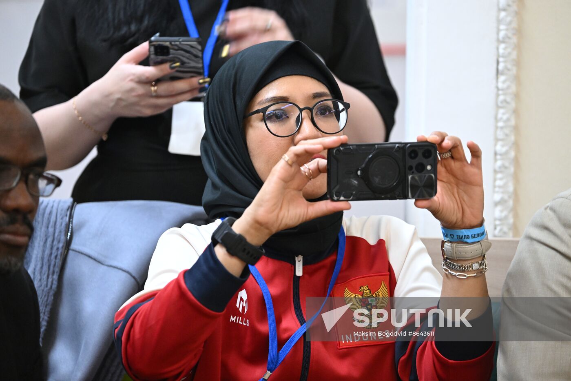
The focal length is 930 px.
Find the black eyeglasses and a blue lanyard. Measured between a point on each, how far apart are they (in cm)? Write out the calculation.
Black eyeglasses: at (292, 117), depth ≈ 144.5 cm
Blue lanyard: at (303, 328), depth ≈ 139.7 cm
Offset in the image plane ≈ 32.2 cm
Depth offset = 144.5 − 139.7 = 4.8 cm
Total distance = √(offset in the image plane² + depth offset²) = √(32.2² + 4.8²) = 32.6 cm
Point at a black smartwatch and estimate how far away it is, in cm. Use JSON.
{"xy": [235, 242], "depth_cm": 127.3}
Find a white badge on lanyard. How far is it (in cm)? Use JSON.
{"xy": [187, 128], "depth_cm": 180.4}
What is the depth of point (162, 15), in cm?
183.5
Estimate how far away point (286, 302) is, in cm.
143.7
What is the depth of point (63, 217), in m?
1.693
